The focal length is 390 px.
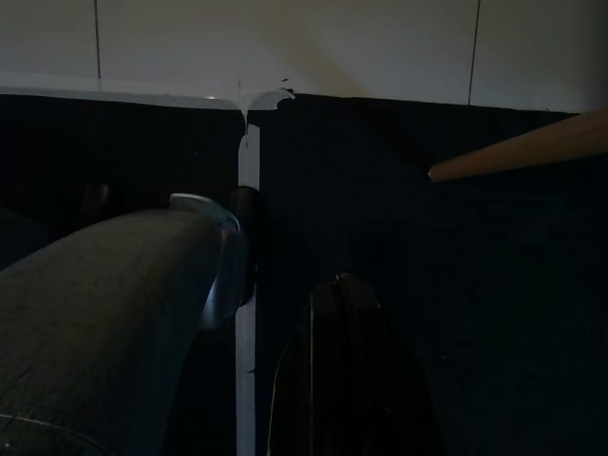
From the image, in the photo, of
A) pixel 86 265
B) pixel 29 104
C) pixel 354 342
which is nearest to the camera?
pixel 354 342

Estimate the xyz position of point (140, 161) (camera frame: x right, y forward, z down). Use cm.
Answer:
(-25.8, 60.5, -9.5)

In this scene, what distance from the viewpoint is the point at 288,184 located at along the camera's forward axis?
61.6cm

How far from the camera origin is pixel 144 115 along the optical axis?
596 mm

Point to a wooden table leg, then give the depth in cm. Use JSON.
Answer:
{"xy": [522, 151], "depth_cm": 40.3}

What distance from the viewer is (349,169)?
2.015ft

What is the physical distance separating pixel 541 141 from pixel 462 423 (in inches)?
21.57

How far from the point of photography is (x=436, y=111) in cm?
61.0

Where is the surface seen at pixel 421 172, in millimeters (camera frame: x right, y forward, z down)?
(189, 618, -80)

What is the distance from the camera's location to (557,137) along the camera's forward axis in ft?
1.155

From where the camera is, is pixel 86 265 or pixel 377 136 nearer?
pixel 86 265

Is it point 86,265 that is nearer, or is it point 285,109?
point 86,265

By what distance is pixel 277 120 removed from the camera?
60.2 centimetres

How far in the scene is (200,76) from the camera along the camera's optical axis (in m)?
0.591

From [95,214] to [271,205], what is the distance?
271 millimetres

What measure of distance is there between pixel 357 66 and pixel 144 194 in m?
0.391

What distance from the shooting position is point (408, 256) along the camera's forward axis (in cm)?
63.7

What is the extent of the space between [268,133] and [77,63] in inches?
12.07
